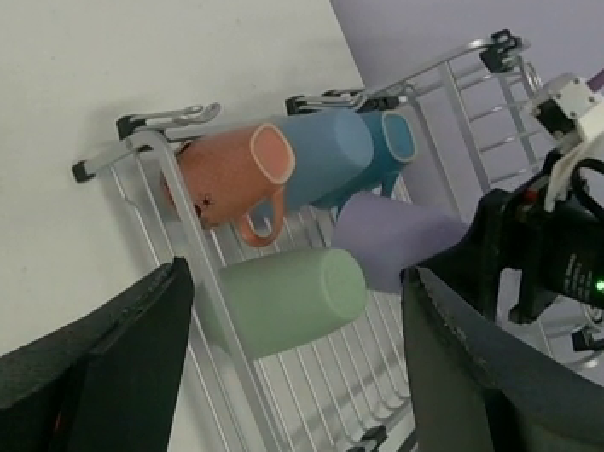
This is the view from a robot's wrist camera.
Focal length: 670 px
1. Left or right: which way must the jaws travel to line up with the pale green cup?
left
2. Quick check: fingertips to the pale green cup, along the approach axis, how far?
about 6.3 inches
